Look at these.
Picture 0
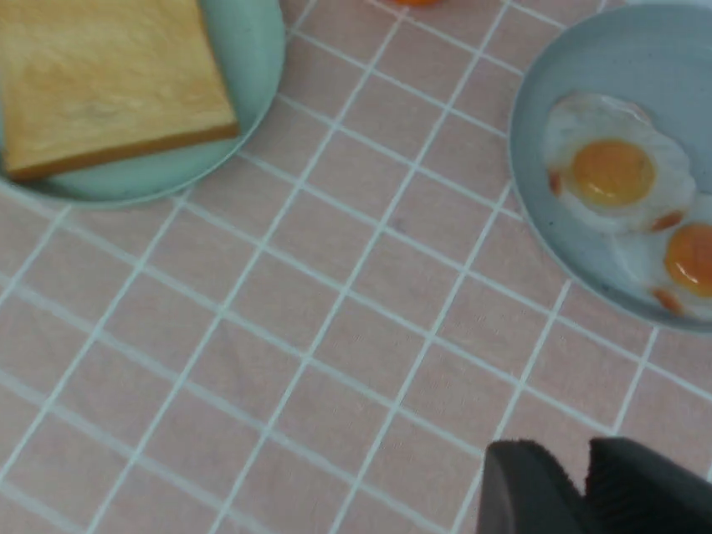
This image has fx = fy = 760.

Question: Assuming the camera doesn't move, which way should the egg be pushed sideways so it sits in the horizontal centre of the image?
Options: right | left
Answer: left

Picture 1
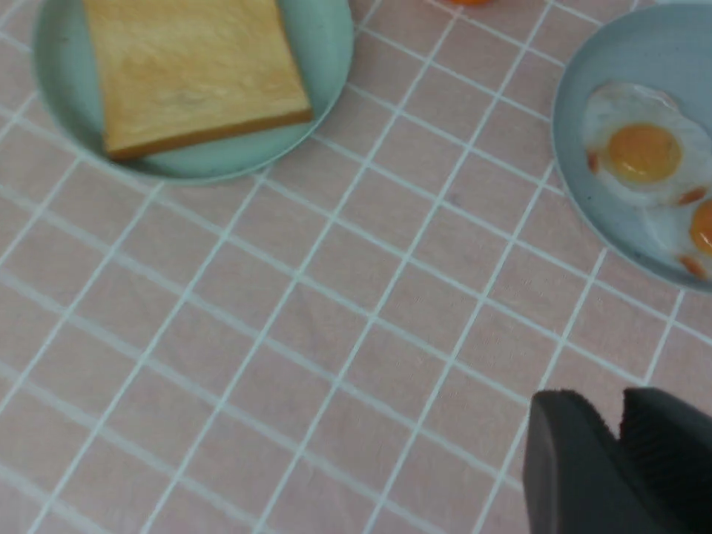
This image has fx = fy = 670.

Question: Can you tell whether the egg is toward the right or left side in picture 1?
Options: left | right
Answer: right

